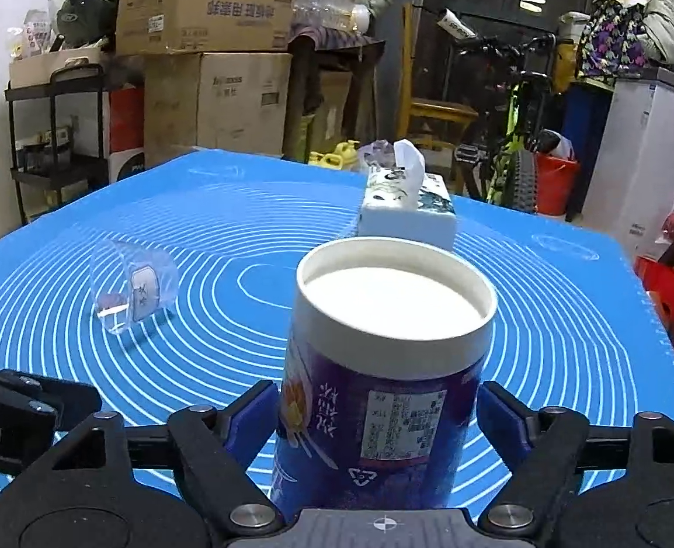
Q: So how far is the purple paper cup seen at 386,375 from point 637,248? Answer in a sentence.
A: That's roughly 151.2 cm.
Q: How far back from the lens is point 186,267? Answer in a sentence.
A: It's roughly 35.7 cm from the lens.
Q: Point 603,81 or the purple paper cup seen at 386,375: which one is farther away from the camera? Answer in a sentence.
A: Point 603,81 is further.
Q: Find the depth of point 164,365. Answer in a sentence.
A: It's about 25.3 cm away.
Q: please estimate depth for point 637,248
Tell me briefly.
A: Roughly 122.7 cm from the viewpoint.
